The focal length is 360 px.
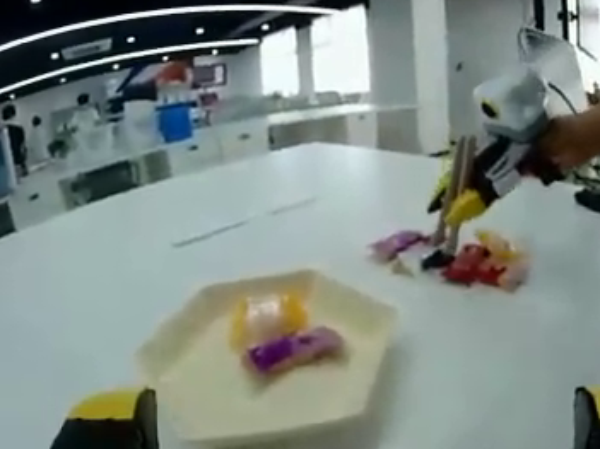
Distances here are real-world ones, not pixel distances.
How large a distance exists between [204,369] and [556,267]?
1.363ft

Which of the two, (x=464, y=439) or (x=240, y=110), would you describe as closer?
(x=464, y=439)

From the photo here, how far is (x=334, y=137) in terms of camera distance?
10.872ft

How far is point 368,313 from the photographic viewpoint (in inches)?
12.43

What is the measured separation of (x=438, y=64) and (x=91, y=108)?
5.279 m

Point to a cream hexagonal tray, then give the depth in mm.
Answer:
(221, 402), 252 mm

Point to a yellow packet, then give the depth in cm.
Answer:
(260, 320), 32.0 cm

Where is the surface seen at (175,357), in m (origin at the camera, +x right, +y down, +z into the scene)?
(-0.117, 0.118, 0.300)

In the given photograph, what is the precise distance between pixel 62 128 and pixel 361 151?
18.837ft

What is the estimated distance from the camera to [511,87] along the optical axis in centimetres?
31.5

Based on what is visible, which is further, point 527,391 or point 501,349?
point 501,349

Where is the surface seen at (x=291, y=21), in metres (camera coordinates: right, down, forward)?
(-0.262, -3.307, 5.259)

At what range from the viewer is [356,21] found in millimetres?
4791

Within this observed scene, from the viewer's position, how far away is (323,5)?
5.002 meters

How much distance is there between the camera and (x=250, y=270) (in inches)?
18.51

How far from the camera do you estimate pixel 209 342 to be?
324 mm

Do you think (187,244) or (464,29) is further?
(464,29)

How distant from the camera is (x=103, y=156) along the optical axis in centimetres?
218.4

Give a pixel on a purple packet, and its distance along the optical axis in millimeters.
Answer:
[294,352], 283 millimeters

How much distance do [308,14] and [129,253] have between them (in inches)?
224.72
